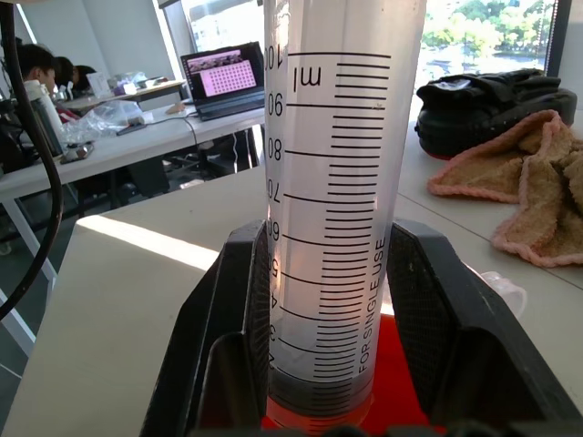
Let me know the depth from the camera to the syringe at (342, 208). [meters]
Roughly 0.077 m.
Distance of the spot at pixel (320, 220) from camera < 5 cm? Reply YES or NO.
NO
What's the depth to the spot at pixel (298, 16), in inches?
Its depth is about 2.6 in.
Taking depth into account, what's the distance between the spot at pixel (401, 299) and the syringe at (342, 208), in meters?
They're about 0.025 m apart.
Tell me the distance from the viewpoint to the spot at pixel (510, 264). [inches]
Maybe 11.5 in.
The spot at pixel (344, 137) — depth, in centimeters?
Somewhere near 7.2 cm.
